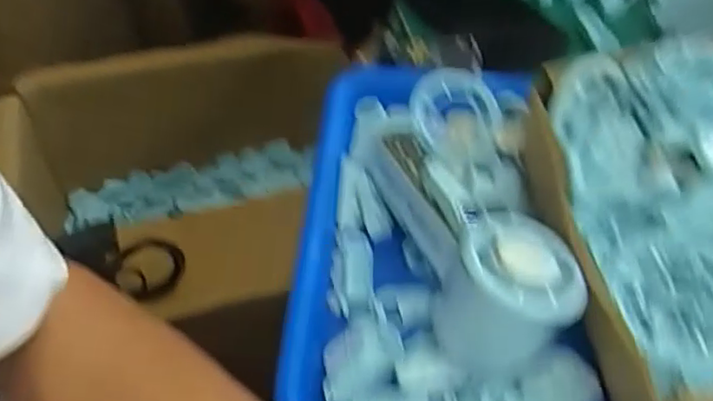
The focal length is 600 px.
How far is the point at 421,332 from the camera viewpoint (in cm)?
31.8

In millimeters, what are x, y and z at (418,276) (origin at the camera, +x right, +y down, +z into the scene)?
(35, 43, 337)

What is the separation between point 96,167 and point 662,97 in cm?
78.2

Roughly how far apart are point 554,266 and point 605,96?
0.345 ft

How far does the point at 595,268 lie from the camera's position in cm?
27.5

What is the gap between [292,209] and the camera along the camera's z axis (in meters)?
0.75

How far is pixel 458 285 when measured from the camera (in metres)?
0.32

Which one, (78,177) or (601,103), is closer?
(601,103)

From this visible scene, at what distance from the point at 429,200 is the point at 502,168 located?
0.08m

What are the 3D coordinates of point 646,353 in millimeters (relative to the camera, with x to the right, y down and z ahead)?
(121, 64, 250)

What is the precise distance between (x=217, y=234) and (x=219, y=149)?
0.17 m

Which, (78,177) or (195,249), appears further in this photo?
(78,177)

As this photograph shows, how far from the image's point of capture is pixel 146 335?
0.912 feet

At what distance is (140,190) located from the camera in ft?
2.82

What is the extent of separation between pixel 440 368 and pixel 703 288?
125 millimetres

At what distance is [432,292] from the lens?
1.079 ft

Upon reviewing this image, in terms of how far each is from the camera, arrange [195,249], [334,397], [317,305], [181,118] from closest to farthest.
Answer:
[334,397] → [317,305] → [195,249] → [181,118]

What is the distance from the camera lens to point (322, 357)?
12.36 inches

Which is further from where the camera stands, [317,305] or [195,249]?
[195,249]

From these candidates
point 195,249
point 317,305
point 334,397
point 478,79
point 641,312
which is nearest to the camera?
point 641,312

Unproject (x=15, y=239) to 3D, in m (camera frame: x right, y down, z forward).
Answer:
(-0.151, 0.018, 0.266)

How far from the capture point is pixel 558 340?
0.31 metres

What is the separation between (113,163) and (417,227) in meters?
0.67
